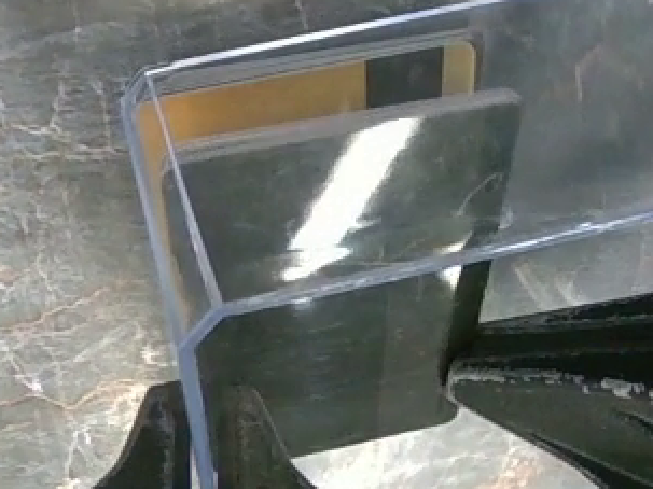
Operator: how far apart the spot at [9, 225] and the spot at [417, 227]
1. 140 mm 2. 70 mm 3. 281 mm 4. 563 mm
Robot: 2.
Operator: What's the range from the camera to the spot at [65, 255]?
1. 165 mm 2. 84 mm
Robot: 1.
Operator: I'm trying to figure out if the spot at [539, 233] or the spot at [406, 61] is closer to the camera. Which?
1. the spot at [406, 61] 2. the spot at [539, 233]
Robot: 1.
Operator: Please tell me the depth of the spot at [29, 261] as seen from the camera.
1. 272 mm 2. 98 mm 3. 163 mm
Robot: 3.
Operator: please estimate depth for the spot at [417, 227]
1. 88 mm 2. 160 mm
Robot: 2.
Operator: Give me the range from the camera to the spot at [3, 250].
1. 66 mm 2. 42 mm 3. 160 mm 4. 103 mm
Robot: 3.
